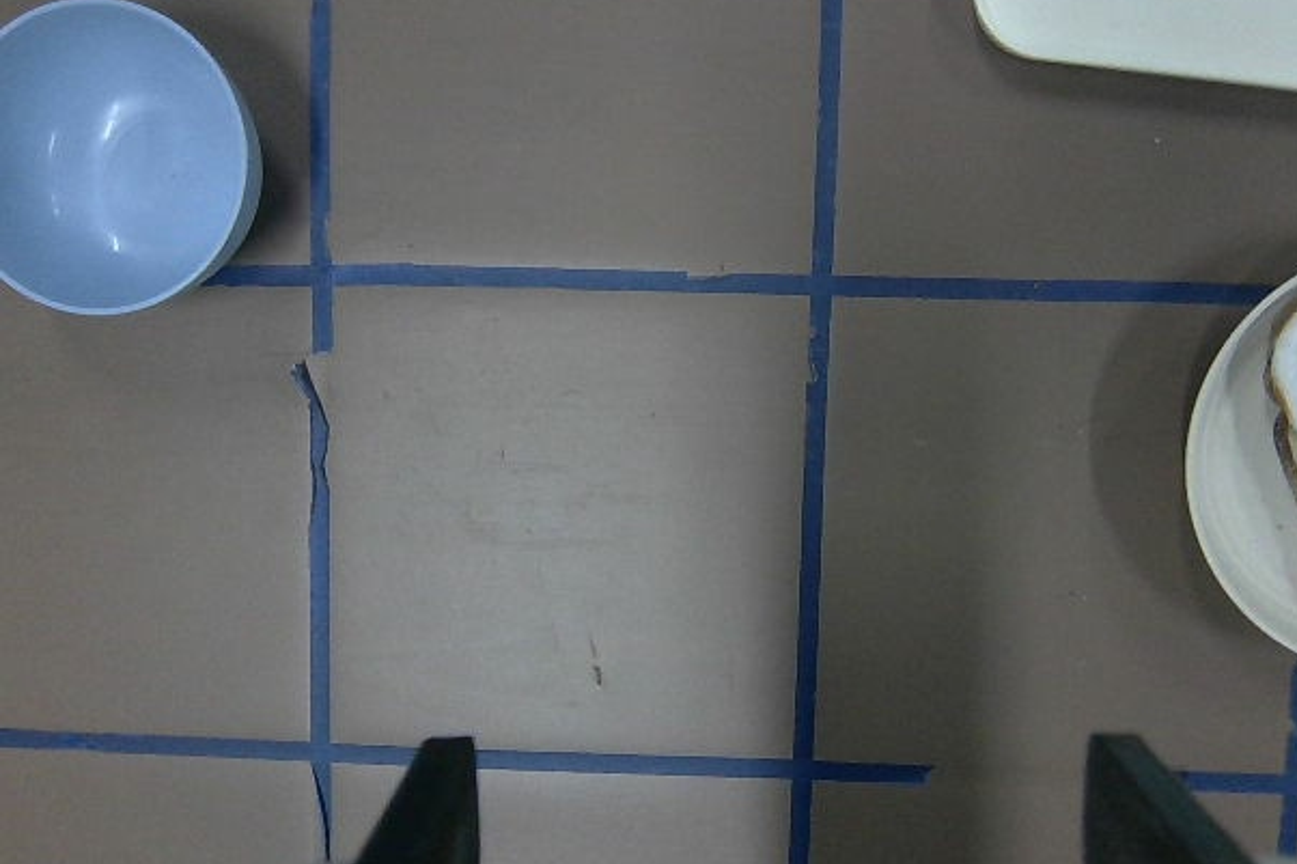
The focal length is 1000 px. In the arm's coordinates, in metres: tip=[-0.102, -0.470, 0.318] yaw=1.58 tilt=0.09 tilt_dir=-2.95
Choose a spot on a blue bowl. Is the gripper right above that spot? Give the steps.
Blue bowl: at (132, 166)
Where the gripper would land: (738, 503)
Error right in the image ≈ -0.282 m
Error up in the image ≈ 0.166 m
Image right, in the arm's axes = (cos(yaw), sin(yaw)) = (cos(1.58), sin(1.58)) = (-0.009, 1.000)
Image up, in the arm's axes = (-sin(yaw), cos(yaw)) = (-1.000, -0.009)
Move = error right * image right + error up * image up = -0.282 * (-0.009, 1.000) + 0.166 * (-1.000, -0.009) = (-0.163, -0.283) m
New position = tip + move = (-0.102, -0.470) + (-0.163, -0.283) = (-0.265, -0.753) m
Length of the move = sqrt((-0.163)^2 + (-0.283)^2) = 0.327 m
Lined up (within 0.02 m)? 0.327 >= 0.02, so no
